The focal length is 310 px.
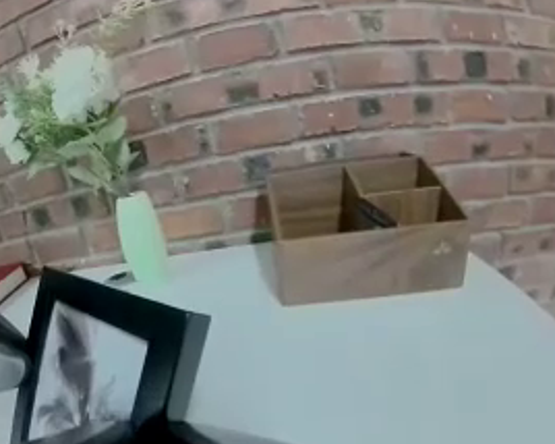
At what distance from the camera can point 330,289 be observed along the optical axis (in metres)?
0.323

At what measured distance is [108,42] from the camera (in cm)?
38.4

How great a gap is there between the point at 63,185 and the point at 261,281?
1.158 feet

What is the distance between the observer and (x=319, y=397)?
21.2 cm

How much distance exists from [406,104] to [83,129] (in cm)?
43.8

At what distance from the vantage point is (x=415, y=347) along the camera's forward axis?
25.6 cm

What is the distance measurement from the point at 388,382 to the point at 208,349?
152 mm

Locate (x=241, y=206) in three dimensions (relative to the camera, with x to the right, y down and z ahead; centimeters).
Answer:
(-5.4, -2.4, 48.4)

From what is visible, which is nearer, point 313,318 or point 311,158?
point 313,318

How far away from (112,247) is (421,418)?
1.557 ft

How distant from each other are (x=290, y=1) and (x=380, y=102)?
0.183 meters

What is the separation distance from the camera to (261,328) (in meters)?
0.292

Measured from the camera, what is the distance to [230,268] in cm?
42.2

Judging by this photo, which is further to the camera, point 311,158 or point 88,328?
point 311,158

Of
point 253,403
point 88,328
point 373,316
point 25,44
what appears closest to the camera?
point 88,328

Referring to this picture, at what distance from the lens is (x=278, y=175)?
0.391 meters

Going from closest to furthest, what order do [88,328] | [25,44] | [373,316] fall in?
1. [88,328]
2. [373,316]
3. [25,44]

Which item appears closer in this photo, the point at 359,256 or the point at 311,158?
the point at 359,256

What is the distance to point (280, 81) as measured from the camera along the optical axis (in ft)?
1.450

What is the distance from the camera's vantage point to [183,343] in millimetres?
101

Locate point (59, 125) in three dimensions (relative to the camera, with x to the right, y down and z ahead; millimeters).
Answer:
(-228, -117, 286)

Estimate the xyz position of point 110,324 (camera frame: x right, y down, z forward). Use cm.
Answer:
(-6.5, 4.1, 10.9)

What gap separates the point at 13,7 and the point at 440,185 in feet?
2.068
